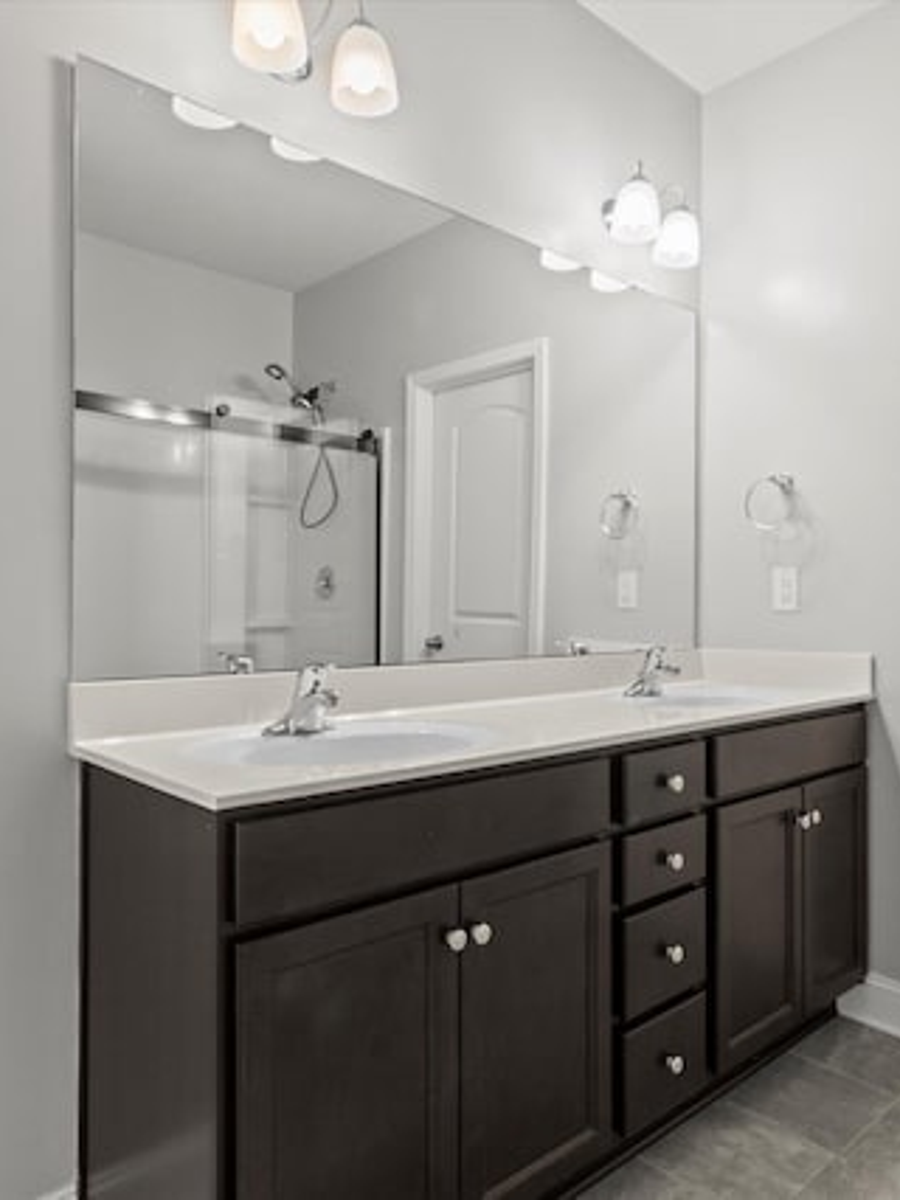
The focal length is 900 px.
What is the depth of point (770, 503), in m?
2.508
